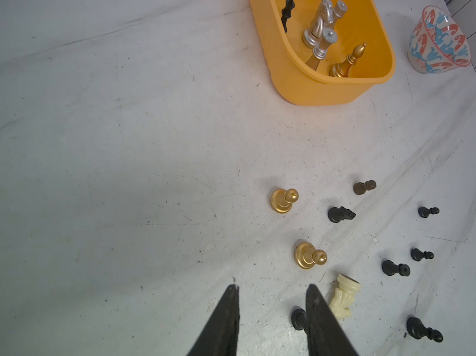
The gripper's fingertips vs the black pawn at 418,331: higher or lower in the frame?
Higher.
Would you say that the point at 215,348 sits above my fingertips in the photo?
No.
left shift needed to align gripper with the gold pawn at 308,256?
No.
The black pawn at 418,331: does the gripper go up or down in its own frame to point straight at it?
Down.
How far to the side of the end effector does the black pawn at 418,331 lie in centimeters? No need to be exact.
Right by 17 centimetres.
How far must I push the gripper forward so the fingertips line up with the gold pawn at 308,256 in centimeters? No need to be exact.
About 9 centimetres.
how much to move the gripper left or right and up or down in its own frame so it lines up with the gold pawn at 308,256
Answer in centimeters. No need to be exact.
Right by 4 centimetres; down by 7 centimetres.
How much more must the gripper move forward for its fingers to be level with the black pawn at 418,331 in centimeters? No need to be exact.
About 7 centimetres.
